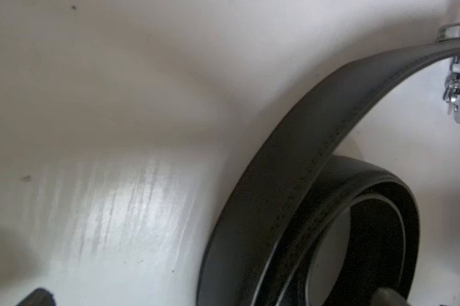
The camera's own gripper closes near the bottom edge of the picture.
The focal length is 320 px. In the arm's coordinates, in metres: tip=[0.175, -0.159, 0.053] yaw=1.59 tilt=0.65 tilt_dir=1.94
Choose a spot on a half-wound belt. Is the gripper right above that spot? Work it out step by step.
Half-wound belt: pixel (263, 198)
Where the gripper would land: (154, 236)
Error right in the image ~ 0.041 m
Error up in the image ~ 0.012 m
Image right, in the arm's axes = (cos(yaw), sin(yaw)) = (cos(1.59), sin(1.59)) = (-0.019, 1.000)
Image up, in the arm's axes = (-sin(yaw), cos(yaw)) = (-1.000, -0.019)
Move = error right * image right + error up * image up = 0.041 * (-0.019, 1.000) + 0.012 * (-1.000, -0.019) = (-0.013, 0.041) m
Goal = tip + move = (0.175, -0.159) + (-0.013, 0.041) = (0.162, -0.118) m
Distance to move = sqrt((-0.013)**2 + 0.041**2) = 0.043 m
Lined up (within 0.02 m)? 0.043 >= 0.02, so no
